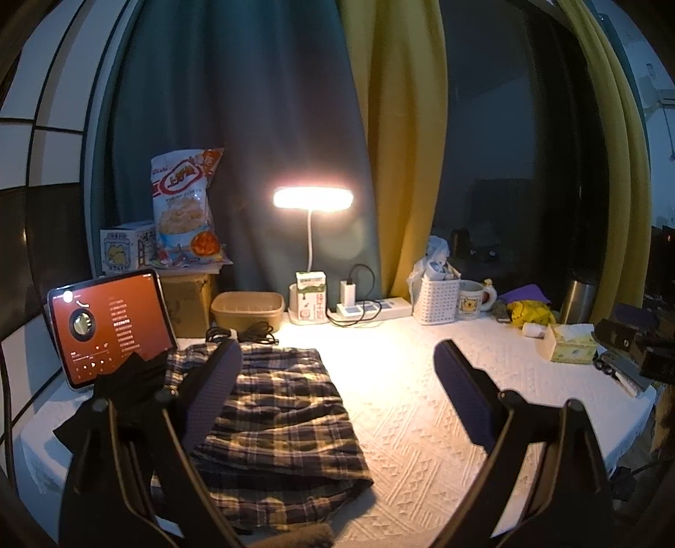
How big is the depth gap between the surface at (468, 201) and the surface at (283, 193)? about 15.8 inches
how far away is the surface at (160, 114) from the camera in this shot about 18.4 inches
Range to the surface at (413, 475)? about 9.0 inches
